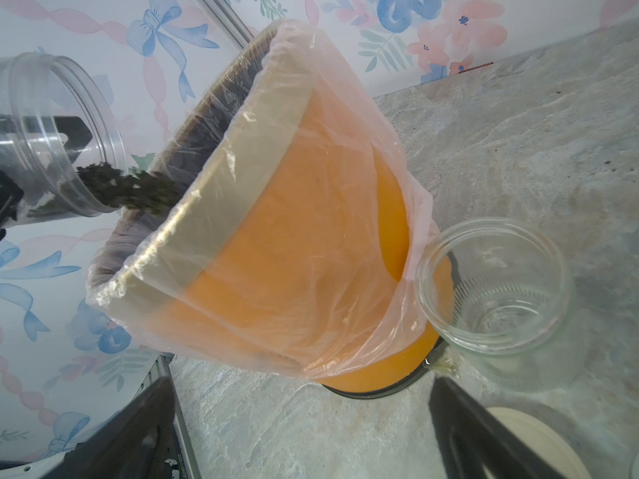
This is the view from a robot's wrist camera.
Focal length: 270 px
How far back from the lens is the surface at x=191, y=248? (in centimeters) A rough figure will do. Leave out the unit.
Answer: 12
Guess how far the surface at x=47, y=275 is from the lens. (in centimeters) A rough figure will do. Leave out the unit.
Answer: 50
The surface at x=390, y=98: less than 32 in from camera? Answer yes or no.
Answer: yes
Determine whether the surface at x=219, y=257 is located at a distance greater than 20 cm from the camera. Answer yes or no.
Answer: no
